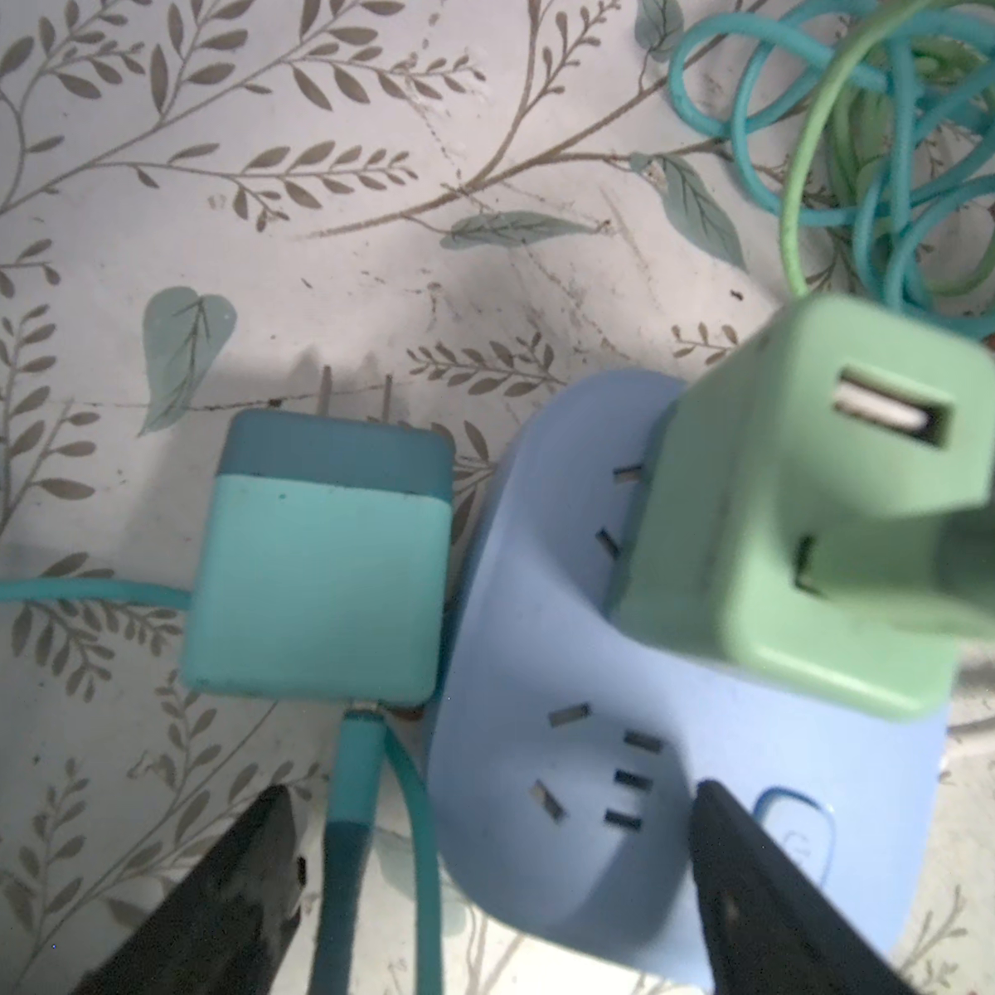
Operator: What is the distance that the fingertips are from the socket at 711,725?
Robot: 4.3 centimetres.
